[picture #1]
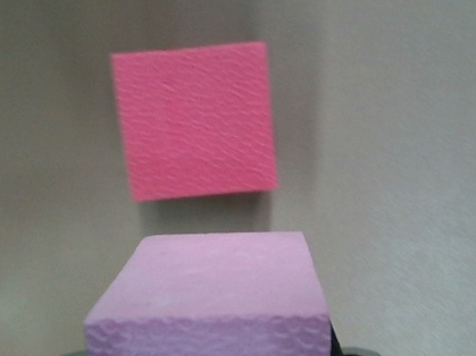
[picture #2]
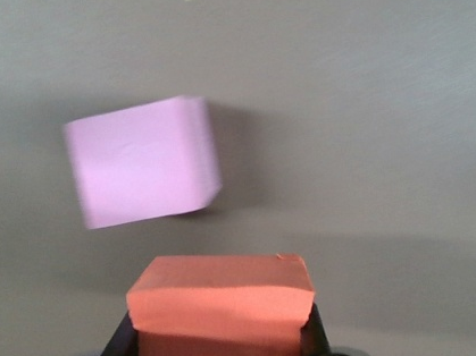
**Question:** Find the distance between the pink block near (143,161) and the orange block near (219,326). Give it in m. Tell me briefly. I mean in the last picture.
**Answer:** Between the pink block near (143,161) and the orange block near (219,326), the distance is 0.12 m.

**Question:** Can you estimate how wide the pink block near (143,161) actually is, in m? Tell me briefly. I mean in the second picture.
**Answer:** For the pink block near (143,161), the width is 0.06 m.

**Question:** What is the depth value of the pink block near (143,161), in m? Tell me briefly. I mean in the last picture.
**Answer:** Looking through the camera, the pink block near (143,161) is about 0.23 m away.

